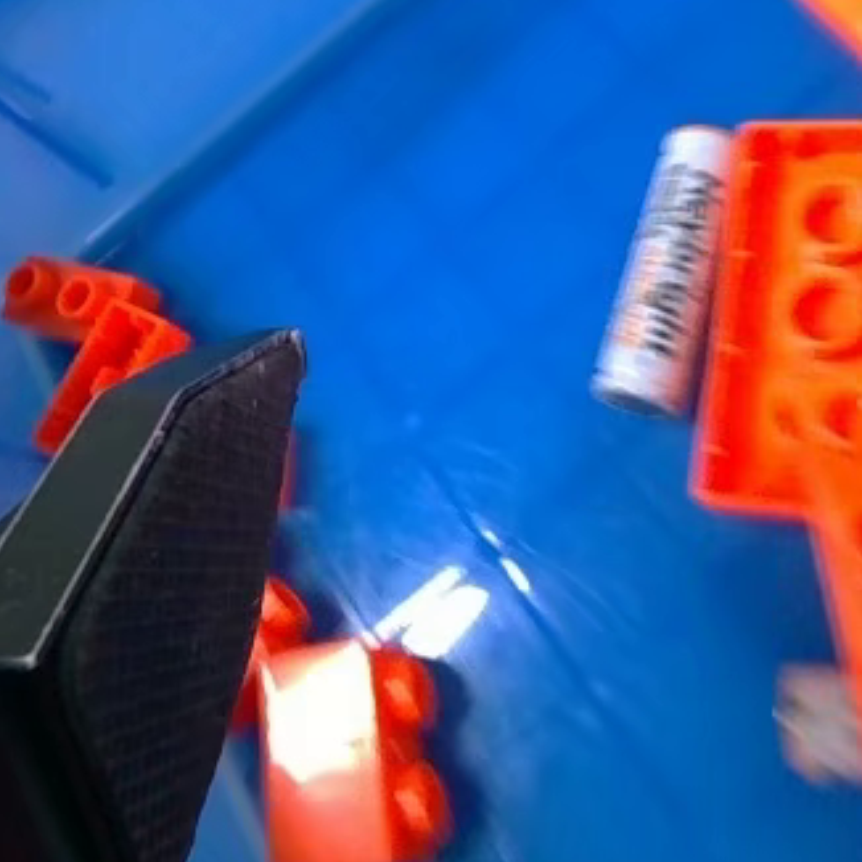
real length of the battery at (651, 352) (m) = 0.049
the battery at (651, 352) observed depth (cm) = 16.5
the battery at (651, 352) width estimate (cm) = 1.4
